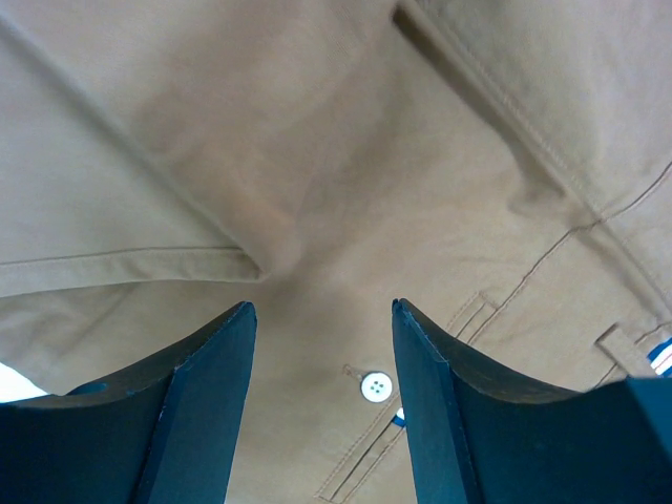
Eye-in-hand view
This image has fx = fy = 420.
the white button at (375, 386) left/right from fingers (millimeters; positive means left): -24
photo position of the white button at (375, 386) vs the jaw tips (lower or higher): lower
